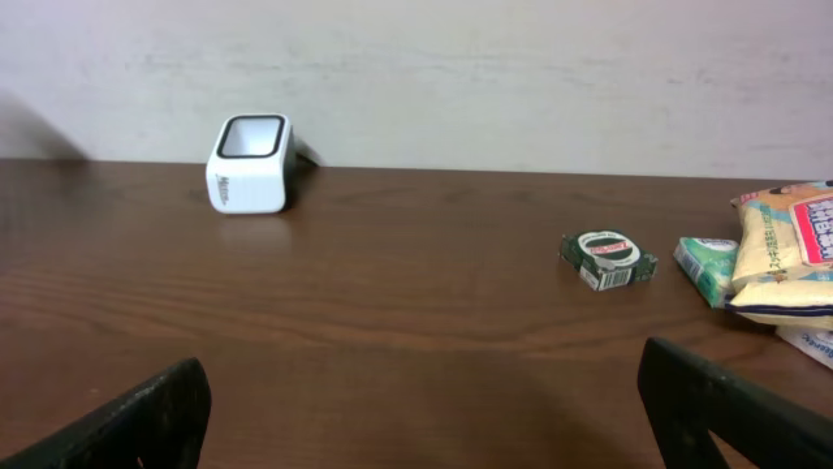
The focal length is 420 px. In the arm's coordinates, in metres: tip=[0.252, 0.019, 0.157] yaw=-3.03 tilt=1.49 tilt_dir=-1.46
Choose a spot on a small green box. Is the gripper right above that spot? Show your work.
Small green box: pixel (605, 255)
Spot straight below the gripper: below the image
Error right in the image ≈ 0.175 m
Error up in the image ≈ 0.261 m
Image right, in the arm's axes = (cos(yaw), sin(yaw)) = (cos(-3.03), sin(-3.03)) = (-0.994, -0.111)
Image up, in the arm's axes = (-sin(yaw), cos(yaw)) = (0.111, -0.994)
Move = error right × image right + error up × image up = 0.175 × (-0.994, -0.111) + 0.261 × (0.111, -0.994) = (-0.145, -0.279) m
Target = tip + move = (0.252, 0.019) + (-0.145, -0.279) = (0.107, -0.260) m
Length of the move = √((-0.145)² + (-0.279)²) = 0.314 m
Lined up (within 0.02 m)? 0.314 ≥ 0.02, so no
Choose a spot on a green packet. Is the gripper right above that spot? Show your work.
Green packet: pixel (707, 255)
Spot straight below the gripper: below the image
Error right in the image ≈ 0.265 m
Error up in the image ≈ 0.256 m
Image right, in the arm's axes = (cos(yaw), sin(yaw)) = (cos(-3.03), sin(-3.03)) = (-0.994, -0.111)
Image up, in the arm's axes = (-sin(yaw), cos(yaw)) = (0.111, -0.994)
Move = error right × image right + error up × image up = 0.265 × (-0.994, -0.111) + 0.256 × (0.111, -0.994) = (-0.235, -0.284) m
Target = tip + move = (0.252, 0.019) + (-0.235, -0.284) = (0.017, -0.265) m
Length of the move = √((-0.235)² + (-0.284)²) = 0.369 m
Lined up (within 0.02 m)? 0.369 ≥ 0.02, so no
